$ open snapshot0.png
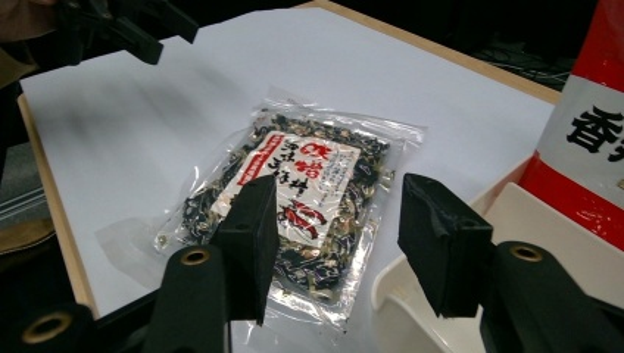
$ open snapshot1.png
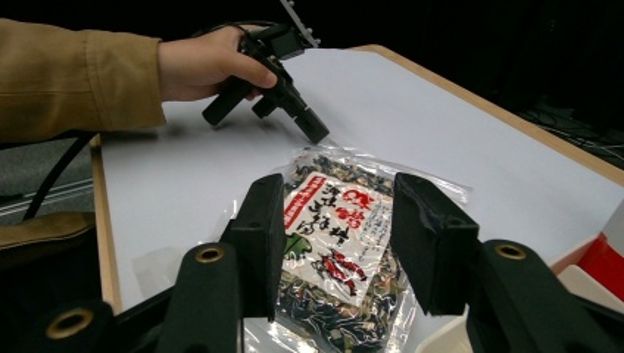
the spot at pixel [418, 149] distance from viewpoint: 40.2 cm
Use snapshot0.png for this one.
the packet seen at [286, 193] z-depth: 28.0 cm
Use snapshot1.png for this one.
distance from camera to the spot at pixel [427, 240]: 7.7 cm
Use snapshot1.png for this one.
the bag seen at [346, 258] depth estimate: 25.9 cm
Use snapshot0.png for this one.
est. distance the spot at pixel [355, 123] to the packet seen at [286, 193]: 12.3 cm
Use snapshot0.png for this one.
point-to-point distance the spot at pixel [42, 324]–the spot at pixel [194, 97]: 40.1 cm
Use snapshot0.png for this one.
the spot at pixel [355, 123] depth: 35.0 cm
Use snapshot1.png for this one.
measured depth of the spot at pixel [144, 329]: 6.1 cm
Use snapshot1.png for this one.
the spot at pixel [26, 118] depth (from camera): 30.7 cm
